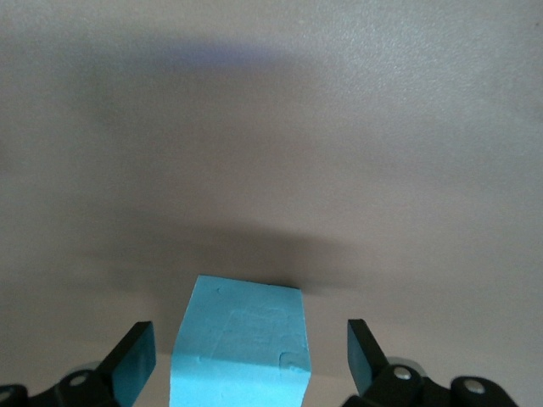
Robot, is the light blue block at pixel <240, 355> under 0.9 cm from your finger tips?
Nope.
